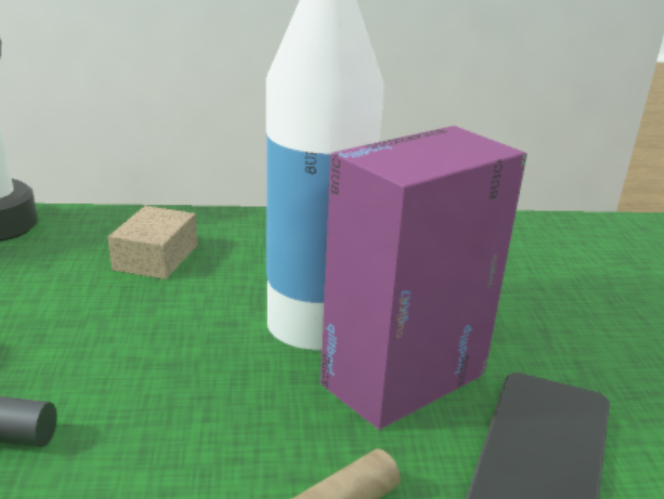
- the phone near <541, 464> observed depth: 43 cm
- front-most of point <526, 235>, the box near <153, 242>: the box near <153, 242>
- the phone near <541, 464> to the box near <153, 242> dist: 35 cm
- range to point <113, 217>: 73 cm
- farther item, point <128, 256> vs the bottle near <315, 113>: point <128, 256>
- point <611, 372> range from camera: 53 cm
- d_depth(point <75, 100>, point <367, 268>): 56 cm
